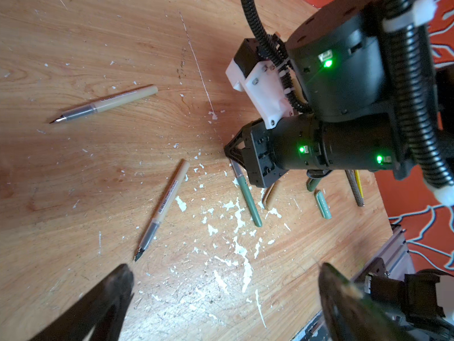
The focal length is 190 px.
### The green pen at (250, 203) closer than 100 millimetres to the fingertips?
no

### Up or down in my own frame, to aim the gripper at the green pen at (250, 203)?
down

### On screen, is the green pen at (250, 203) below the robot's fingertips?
no

